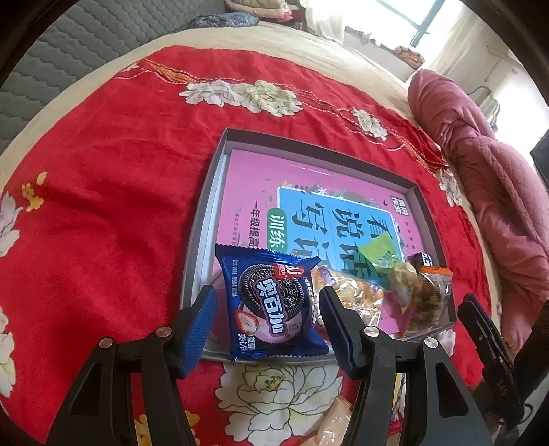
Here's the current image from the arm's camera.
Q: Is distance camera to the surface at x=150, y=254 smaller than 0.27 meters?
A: Yes.
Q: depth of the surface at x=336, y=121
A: That's 0.322 meters.
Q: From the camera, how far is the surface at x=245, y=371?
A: About 0.133 meters from the camera.
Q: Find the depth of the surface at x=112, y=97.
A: Roughly 0.221 meters from the viewpoint.
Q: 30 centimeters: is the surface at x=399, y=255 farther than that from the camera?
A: No.
